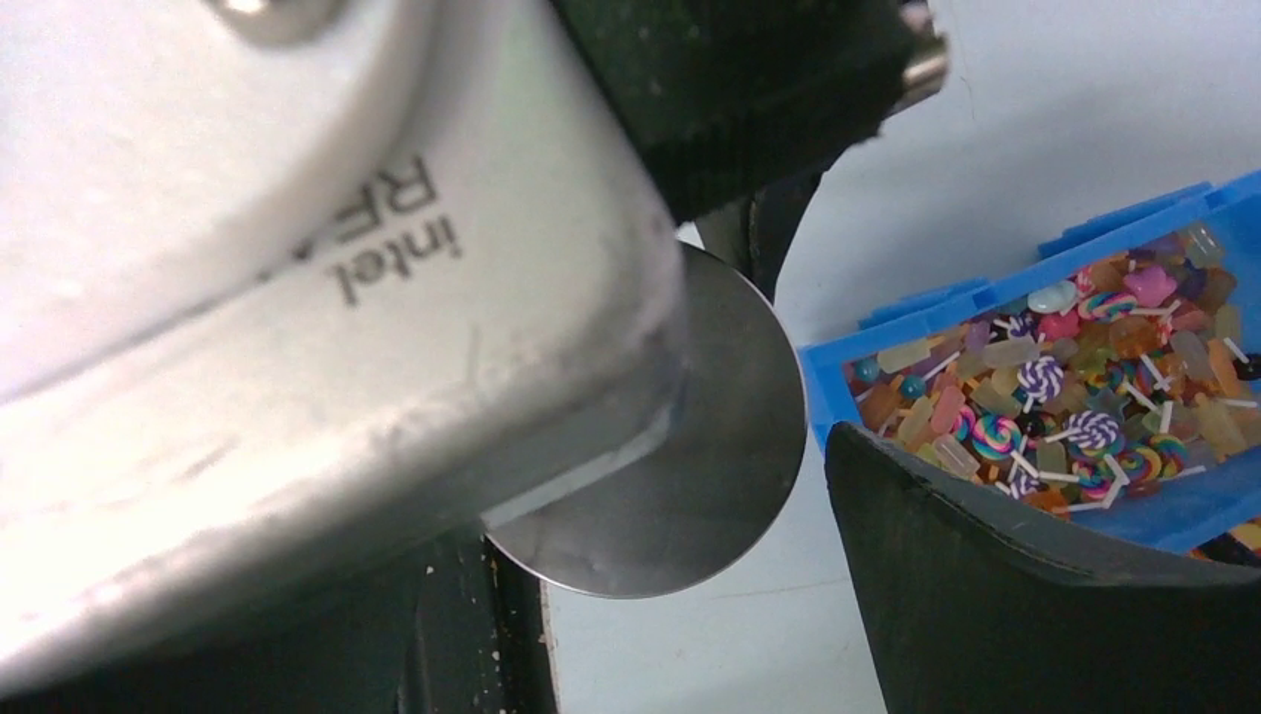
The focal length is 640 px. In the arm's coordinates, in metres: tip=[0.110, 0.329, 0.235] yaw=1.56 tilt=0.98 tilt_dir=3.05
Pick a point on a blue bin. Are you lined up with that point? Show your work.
Blue bin: pixel (1206, 502)
Spot straight below the gripper: (594, 423)
Error right in the image: about 0.293 m
Error up in the image: about -0.041 m
Image right, in the arm's axes = (cos(yaw), sin(yaw)) = (cos(1.56), sin(1.56)) = (0.011, 1.000)
Image up, in the arm's axes = (-sin(yaw), cos(yaw)) = (-1.000, 0.011)
Move = error right * image right + error up * image up = 0.293 * (0.011, 1.000) + (-0.041) * (-1.000, 0.011) = (0.044, 0.293) m
Goal = tip + move = (0.110, 0.329) + (0.044, 0.293) = (0.154, 0.622) m
Distance to move = sqrt(0.044^2 + 0.293^2) = 0.296 m
Lined up (within 0.02 m)? 0.296 >= 0.02, so no
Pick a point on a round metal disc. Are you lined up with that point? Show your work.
Round metal disc: pixel (650, 531)
Spot straight below the gripper: (594, 423)
Error right in the image: about 0.003 m
Error up in the image: about -0.022 m
Image right, in the arm's axes = (cos(yaw), sin(yaw)) = (cos(1.56), sin(1.56)) = (0.011, 1.000)
Image up, in the arm's axes = (-sin(yaw), cos(yaw)) = (-1.000, 0.011)
Move = error right * image right + error up * image up = 0.003 * (0.011, 1.000) + (-0.022) * (-1.000, 0.011) = (0.022, 0.003) m
Goal = tip + move = (0.110, 0.329) + (0.022, 0.003) = (0.132, 0.332) m
Distance to move = sqrt(0.022^2 + 0.003^2) = 0.022 m
Lined up (within 0.02 m)? 0.022 >= 0.02, so no
